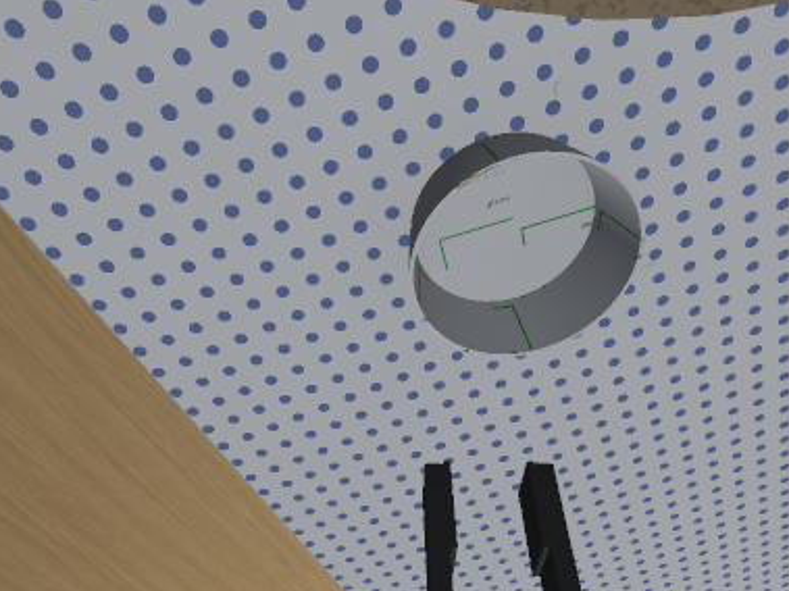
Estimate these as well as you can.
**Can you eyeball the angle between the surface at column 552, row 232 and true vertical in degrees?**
90°

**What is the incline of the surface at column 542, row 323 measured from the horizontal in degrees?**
80°

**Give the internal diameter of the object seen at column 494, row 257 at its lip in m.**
0.078 metres

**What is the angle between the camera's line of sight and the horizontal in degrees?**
54°

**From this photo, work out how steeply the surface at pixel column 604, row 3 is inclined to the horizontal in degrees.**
0°

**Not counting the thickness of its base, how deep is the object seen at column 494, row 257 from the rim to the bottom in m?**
0.028 metres

